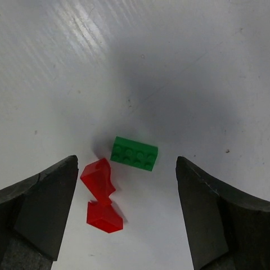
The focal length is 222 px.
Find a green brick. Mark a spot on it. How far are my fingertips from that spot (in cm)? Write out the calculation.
Where the fingertips would meet: at (125, 161), depth ≈ 14.9 cm
Green brick: at (134, 153), depth ≈ 15.7 cm
Ahead = object depth − fingertip depth = 15.7 − 14.9 = 0.8 cm
Right of the fingertips ≈ 0.6 cm
Down from the fingertips ≈ -0.4 cm
Total distance = √(ahead² + right² + down²) = √(0.8² + 0.6² + (-0.4)²) = 1.1 cm
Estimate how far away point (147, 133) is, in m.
0.156
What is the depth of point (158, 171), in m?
0.170
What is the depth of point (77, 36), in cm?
13.1
